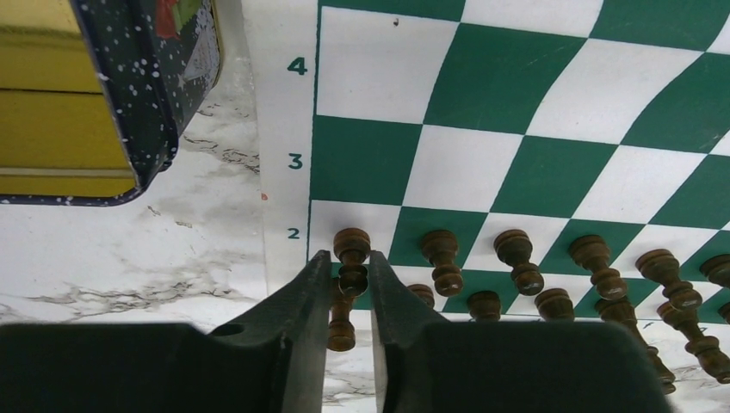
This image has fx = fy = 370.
What's the length of the vector from the dark pawn at pixel (352, 262) to the spot at (145, 112)? Use a full sentence.
=> The actual distance between the dark pawn at pixel (352, 262) and the spot at (145, 112) is close to 9.6 centimeters.
Please tell me the depth of the dark pawn at pixel (352, 262) as seen from the camera. Use a full sentence.
=> The dark pawn at pixel (352, 262) is at a depth of 15.0 centimeters.
How much distance separates the camera from the spot at (302, 224)? Use a full sentence.
=> Judging by eye, the spot at (302, 224) is 15.5 centimeters from the camera.
Give the range difference of the spot at (62, 233) relative to the spot at (145, 112). Use a full sentence.
=> Relative to the camera, the spot at (62, 233) is deeper than the spot at (145, 112) by 8.5 centimeters.
is the spot at (176, 270) further away than 7 centimeters from cam
Yes or no?
=> Yes.
